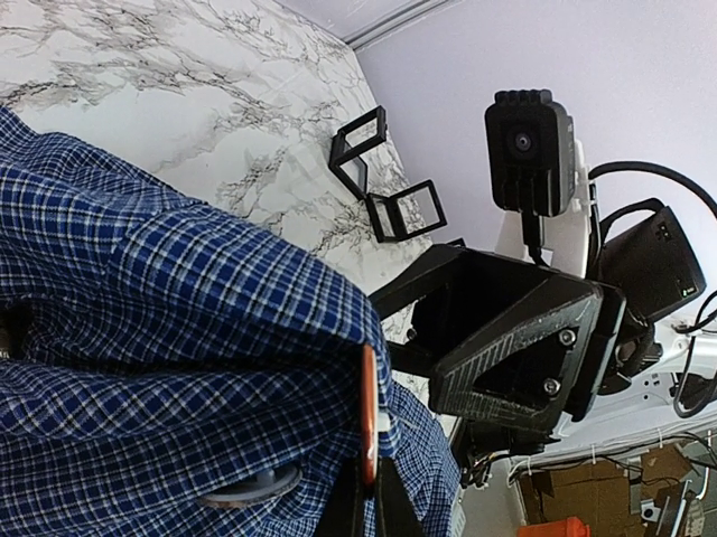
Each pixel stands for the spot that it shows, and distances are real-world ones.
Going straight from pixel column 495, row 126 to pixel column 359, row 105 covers 20 inches.
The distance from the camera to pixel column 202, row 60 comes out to 12 inches.
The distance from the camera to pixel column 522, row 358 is 6 inches.
